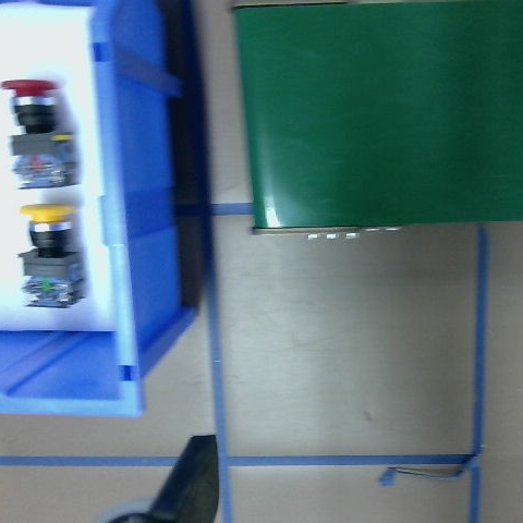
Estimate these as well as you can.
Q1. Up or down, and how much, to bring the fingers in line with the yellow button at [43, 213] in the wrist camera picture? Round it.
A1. 7 centimeters up

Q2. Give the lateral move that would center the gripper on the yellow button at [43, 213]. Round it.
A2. 23 centimeters left

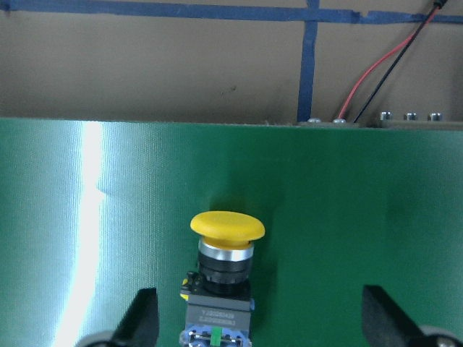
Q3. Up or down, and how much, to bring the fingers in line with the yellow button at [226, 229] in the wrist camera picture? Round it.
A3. 3 centimeters up

